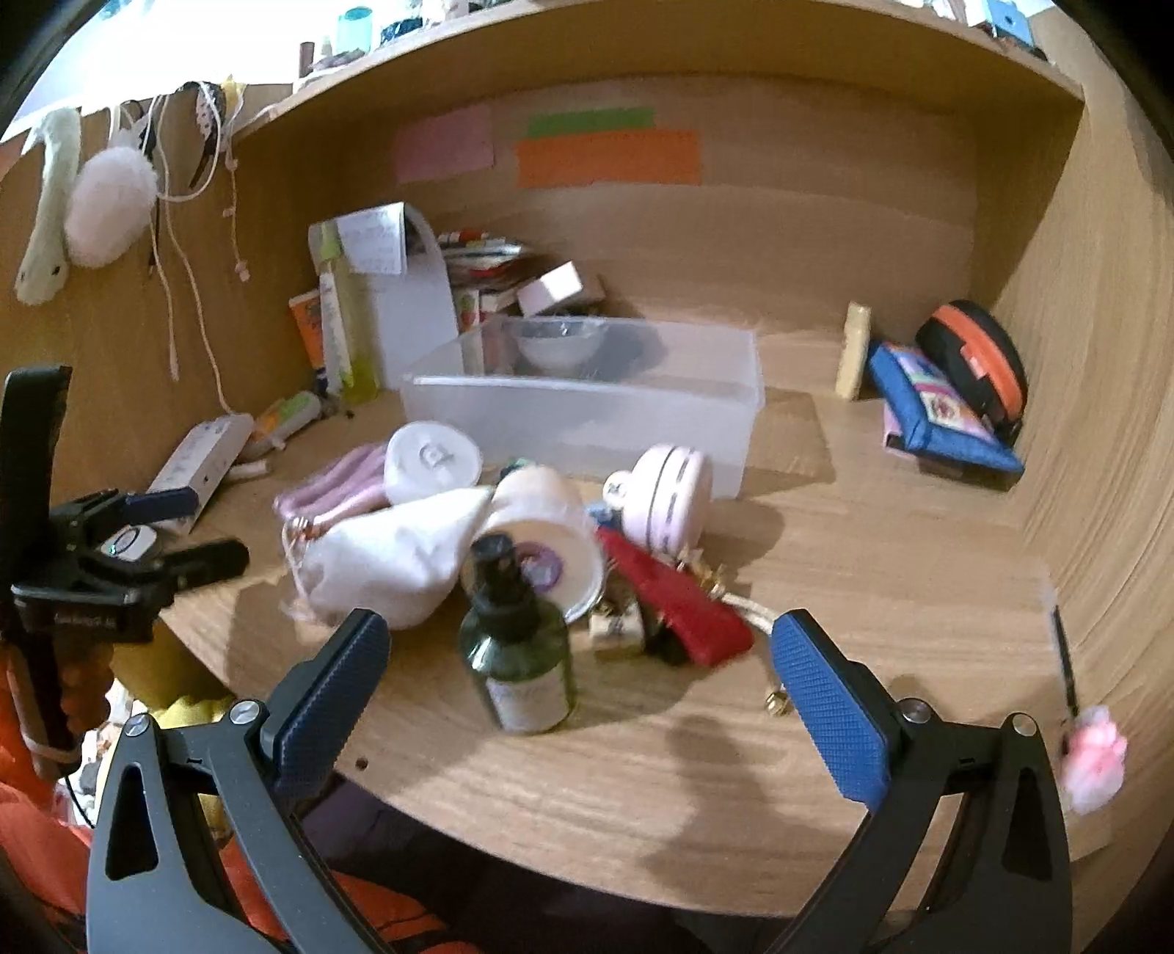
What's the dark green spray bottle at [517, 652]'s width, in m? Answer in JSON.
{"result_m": 0.039}
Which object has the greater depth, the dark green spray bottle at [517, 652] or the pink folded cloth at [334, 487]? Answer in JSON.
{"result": "pink folded cloth"}
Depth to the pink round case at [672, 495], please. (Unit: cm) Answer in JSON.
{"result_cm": 21.6}
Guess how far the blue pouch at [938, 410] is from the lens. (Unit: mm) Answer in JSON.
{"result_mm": 270}
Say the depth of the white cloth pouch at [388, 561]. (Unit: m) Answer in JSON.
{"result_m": 0.180}
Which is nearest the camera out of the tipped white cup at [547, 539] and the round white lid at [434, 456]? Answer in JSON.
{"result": "tipped white cup"}
